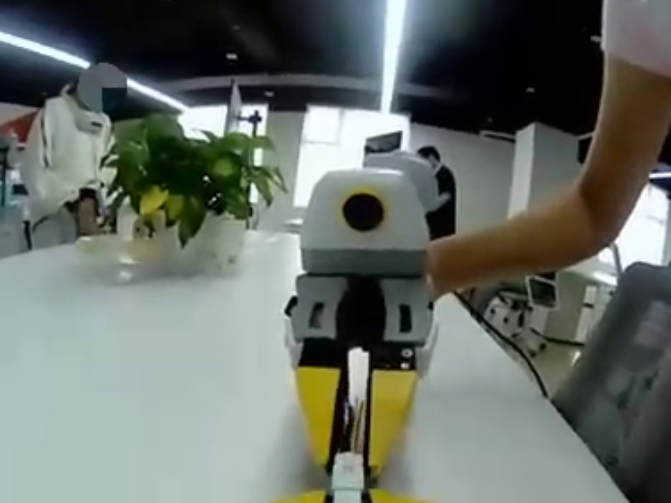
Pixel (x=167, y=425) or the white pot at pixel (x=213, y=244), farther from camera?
white pot at pixel (x=213, y=244)
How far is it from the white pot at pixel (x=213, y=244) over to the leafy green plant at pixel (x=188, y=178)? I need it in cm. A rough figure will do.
14
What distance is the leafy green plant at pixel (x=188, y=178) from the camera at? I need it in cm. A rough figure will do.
64
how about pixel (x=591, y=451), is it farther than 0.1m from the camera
Yes
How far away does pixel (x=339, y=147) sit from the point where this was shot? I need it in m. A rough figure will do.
5.37
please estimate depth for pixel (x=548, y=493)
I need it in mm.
175
